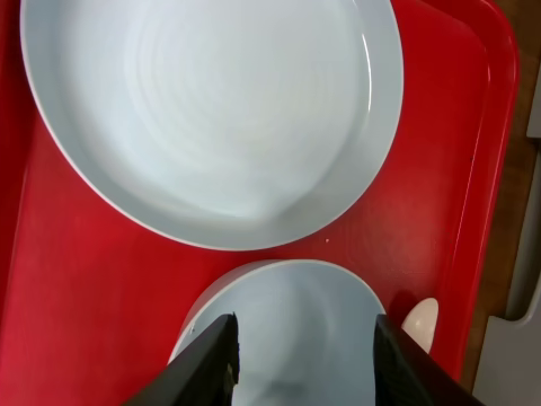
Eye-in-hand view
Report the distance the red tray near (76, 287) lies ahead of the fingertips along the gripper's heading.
Around 2.7 in to go.

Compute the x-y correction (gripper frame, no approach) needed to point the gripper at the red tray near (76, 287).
In the gripper's own frame, pointing the fingers straight at the red tray near (76, 287) calls for a shift of 4.4 in to the left and 1.6 in down.

